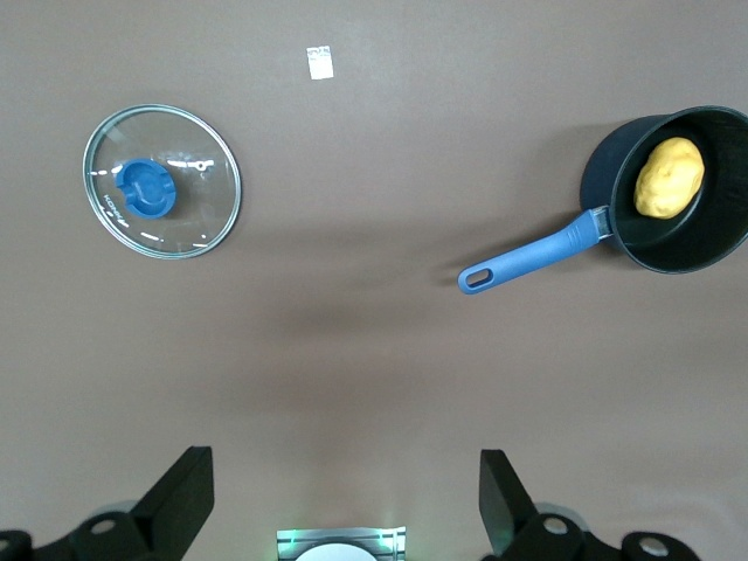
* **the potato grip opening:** 67 millimetres
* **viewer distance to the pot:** 518 millimetres
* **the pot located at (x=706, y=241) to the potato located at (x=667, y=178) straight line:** 96 millimetres
